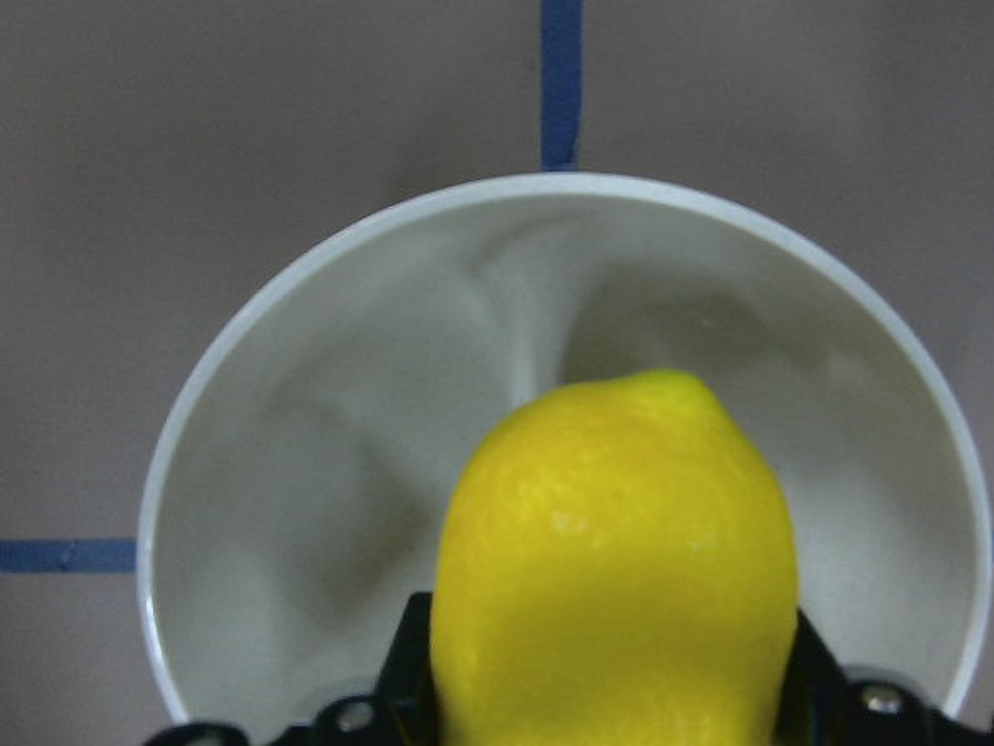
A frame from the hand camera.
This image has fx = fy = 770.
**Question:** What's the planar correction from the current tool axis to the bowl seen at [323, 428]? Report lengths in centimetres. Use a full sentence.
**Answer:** Aligning the claw with the bowl seen at [323, 428] in the tool frame takes 6.1 cm left and 3.7 cm up.

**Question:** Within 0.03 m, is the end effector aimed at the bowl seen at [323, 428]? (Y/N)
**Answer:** N.

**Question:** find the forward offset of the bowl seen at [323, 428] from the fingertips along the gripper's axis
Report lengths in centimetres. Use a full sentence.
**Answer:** Depth-wise, along the approach, the bowl seen at [323, 428] lies in front of the fingers by 2.2 cm.

